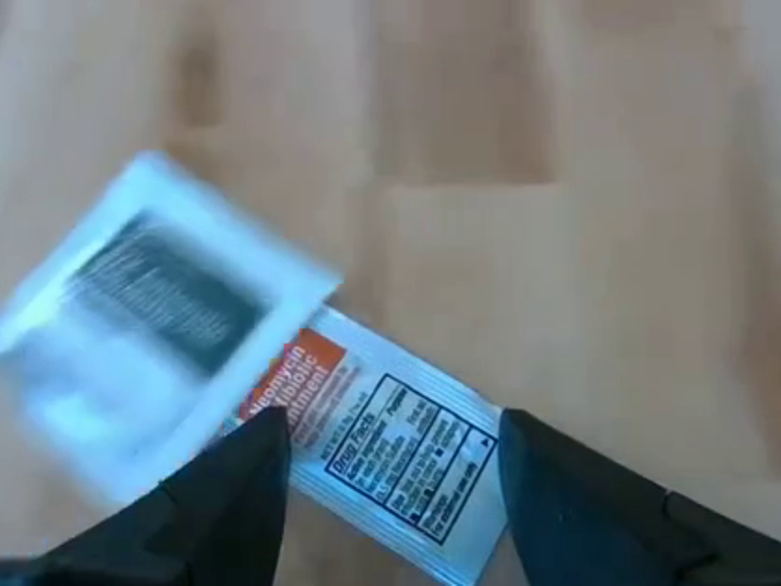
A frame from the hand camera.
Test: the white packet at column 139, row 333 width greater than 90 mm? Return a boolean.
False
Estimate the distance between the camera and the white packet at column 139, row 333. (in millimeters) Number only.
115
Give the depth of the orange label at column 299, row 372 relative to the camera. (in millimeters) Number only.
112
